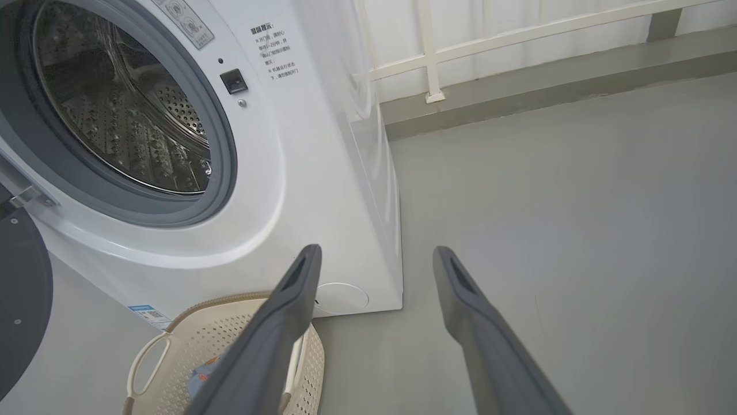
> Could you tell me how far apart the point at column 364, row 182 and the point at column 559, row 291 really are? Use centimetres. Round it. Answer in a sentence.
The segment joining the point at column 364, row 182 and the point at column 559, row 291 has a length of 38 cm.
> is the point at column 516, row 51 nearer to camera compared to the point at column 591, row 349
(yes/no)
No
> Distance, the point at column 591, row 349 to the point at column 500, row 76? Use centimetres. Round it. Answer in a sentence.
Measured in 3D, the distance from the point at column 591, row 349 to the point at column 500, row 76 is 101 cm.
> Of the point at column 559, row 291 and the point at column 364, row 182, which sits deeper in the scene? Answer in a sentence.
For the point at column 559, row 291 versus the point at column 364, row 182, the deeper object is the point at column 559, row 291.
